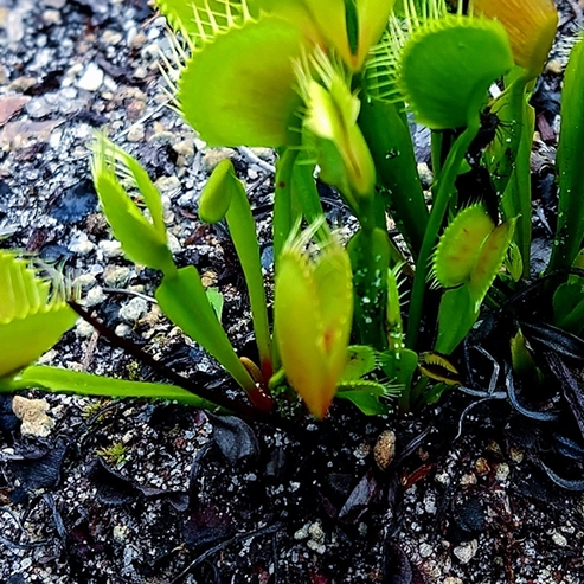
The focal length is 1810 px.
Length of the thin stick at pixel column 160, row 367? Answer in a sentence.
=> The overall length of the thin stick at pixel column 160, row 367 works out to 3.4 centimetres.
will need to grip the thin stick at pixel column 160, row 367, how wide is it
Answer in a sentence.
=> The true width of the thin stick at pixel column 160, row 367 is 0.2 centimetres.
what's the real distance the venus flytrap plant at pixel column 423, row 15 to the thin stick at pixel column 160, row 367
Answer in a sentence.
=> The direct distance between the venus flytrap plant at pixel column 423, row 15 and the thin stick at pixel column 160, row 367 works out to 6.7 centimetres.
